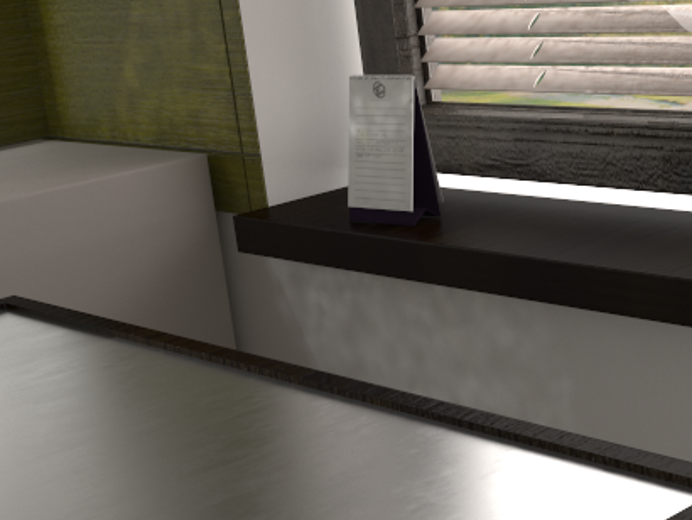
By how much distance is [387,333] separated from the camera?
6.00 feet

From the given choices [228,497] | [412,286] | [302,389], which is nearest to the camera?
[228,497]

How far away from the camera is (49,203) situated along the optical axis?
6.19ft

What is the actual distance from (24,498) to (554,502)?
249 millimetres

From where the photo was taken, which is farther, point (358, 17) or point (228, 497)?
point (358, 17)

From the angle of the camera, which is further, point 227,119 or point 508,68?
point 227,119

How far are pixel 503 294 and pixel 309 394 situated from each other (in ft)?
2.56

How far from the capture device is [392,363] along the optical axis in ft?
6.02

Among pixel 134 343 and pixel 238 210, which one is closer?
pixel 134 343

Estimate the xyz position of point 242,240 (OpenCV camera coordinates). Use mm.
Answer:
(-129, -25, 1931)

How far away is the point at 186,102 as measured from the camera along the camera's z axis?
80.8 inches

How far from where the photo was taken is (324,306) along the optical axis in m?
1.92

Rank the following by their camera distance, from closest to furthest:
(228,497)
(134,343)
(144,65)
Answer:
1. (228,497)
2. (134,343)
3. (144,65)

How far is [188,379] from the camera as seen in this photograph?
0.86 m

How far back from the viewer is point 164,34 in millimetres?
2054

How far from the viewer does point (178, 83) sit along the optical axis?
2058 millimetres

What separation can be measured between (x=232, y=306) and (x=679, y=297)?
2.84 feet

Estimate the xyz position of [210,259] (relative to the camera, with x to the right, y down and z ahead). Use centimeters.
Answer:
(-18, 0, 203)

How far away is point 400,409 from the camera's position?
751 millimetres

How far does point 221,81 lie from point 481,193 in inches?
14.7

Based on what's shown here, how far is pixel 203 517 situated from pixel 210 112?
1396mm

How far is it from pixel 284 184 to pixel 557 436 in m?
1.33

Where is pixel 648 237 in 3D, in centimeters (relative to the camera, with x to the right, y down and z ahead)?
(31, -2, 153)
